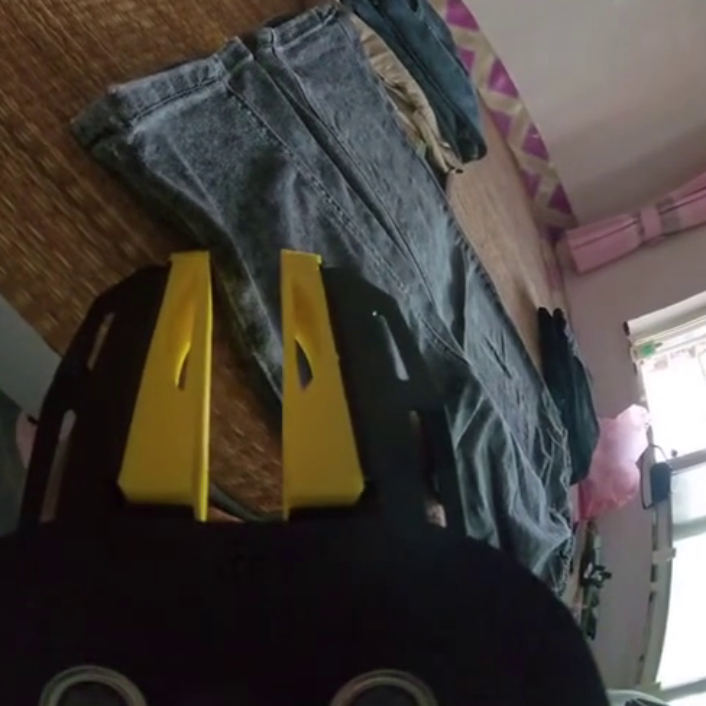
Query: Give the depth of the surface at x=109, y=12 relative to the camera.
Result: 17.3 centimetres.
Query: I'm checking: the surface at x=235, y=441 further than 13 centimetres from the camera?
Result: Yes.
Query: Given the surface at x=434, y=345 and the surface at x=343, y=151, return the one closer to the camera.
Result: The surface at x=343, y=151.
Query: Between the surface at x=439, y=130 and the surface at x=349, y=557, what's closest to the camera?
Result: The surface at x=349, y=557.
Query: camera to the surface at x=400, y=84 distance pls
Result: 50.7 centimetres.
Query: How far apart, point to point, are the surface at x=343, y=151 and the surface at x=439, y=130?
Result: 35.1 centimetres.
